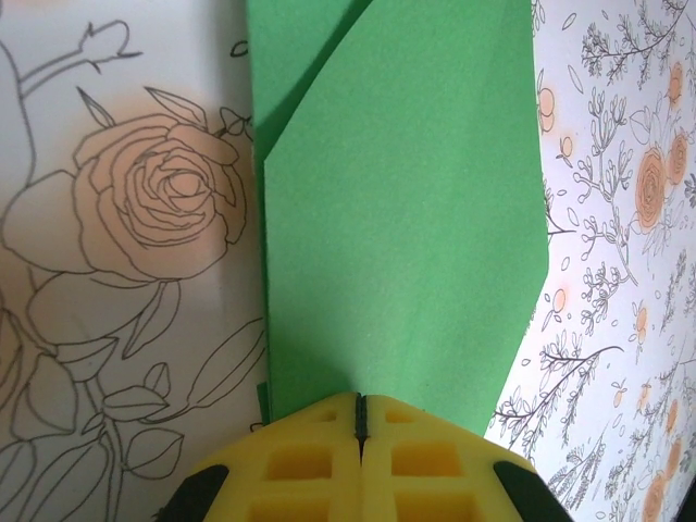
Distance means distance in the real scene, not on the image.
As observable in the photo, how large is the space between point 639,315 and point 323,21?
0.703 ft

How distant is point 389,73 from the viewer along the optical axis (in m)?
0.09

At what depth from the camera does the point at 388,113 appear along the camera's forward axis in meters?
0.09

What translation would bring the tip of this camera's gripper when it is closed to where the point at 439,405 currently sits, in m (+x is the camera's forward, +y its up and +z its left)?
(0.019, -0.004, -0.022)

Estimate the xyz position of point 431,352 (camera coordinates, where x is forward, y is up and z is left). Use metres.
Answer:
(0.108, -0.023, -0.020)

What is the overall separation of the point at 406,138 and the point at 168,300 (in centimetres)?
5.7

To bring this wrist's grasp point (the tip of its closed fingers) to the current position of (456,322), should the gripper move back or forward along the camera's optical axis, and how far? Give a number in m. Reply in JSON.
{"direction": "forward", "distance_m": 0.019}

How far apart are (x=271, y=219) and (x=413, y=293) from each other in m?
0.04

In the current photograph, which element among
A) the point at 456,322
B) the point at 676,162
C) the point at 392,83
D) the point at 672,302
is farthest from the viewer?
the point at 672,302

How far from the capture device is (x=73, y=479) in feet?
0.21

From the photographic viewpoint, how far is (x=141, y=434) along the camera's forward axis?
6.8cm

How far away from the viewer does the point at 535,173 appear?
12.6cm

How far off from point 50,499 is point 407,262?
74mm

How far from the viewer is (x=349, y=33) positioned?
0.08 m

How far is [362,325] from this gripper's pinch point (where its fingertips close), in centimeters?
2.1

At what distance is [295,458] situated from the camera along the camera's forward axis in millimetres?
71

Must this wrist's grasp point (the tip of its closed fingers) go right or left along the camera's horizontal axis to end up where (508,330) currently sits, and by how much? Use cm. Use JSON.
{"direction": "right", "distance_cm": 4.5}

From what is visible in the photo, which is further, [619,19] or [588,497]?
[588,497]

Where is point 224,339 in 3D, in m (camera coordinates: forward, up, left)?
(0.076, -0.014, 0.023)

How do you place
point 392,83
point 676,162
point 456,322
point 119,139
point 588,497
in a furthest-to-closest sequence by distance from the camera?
point 676,162, point 588,497, point 456,322, point 392,83, point 119,139

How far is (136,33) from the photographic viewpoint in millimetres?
62

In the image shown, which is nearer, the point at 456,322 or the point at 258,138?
the point at 258,138

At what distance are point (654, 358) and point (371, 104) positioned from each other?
0.24 meters

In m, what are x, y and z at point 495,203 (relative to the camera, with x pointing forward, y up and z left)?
(0.116, 0.016, -0.039)

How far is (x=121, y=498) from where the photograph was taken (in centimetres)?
6.7

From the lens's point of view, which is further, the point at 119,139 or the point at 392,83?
the point at 392,83

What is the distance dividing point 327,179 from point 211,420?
49mm
